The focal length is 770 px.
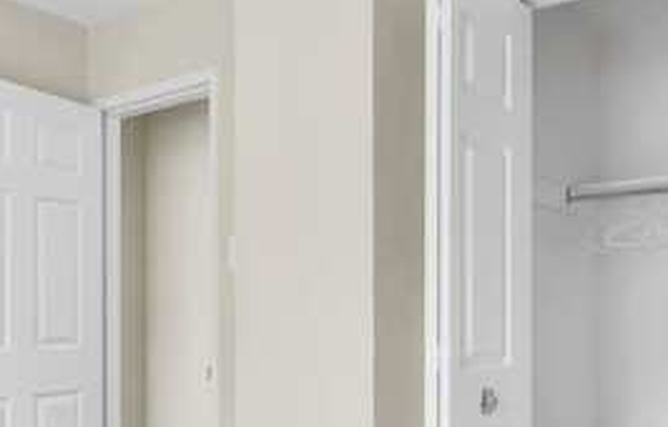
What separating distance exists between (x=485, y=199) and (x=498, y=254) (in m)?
0.16

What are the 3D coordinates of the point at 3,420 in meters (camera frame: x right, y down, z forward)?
(-1.27, 0.82, 3.13)

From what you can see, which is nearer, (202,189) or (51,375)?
(51,375)

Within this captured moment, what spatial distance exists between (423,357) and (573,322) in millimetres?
1170

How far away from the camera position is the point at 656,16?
324 centimetres

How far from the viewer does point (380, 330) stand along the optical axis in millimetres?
2111

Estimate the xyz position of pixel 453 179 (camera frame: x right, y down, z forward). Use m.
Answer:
(0.31, -0.08, 1.95)

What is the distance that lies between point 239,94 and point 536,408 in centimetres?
160

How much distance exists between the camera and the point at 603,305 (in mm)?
3323

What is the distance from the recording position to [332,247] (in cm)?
222

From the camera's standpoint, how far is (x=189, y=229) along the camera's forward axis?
15.6 feet

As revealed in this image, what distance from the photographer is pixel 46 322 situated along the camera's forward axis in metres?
3.31

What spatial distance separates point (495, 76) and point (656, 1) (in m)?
1.37

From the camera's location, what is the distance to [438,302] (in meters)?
1.92

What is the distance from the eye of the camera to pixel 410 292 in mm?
2238

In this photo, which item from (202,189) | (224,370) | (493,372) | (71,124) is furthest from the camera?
(202,189)

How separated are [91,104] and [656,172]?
253cm

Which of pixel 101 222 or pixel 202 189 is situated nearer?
pixel 101 222

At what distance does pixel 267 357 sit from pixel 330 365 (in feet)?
0.88

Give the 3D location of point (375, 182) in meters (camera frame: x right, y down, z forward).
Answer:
(0.12, -0.08, 2.14)

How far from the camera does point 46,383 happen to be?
3280 mm

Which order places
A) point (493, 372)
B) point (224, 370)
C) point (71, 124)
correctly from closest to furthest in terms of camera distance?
1. point (493, 372)
2. point (224, 370)
3. point (71, 124)
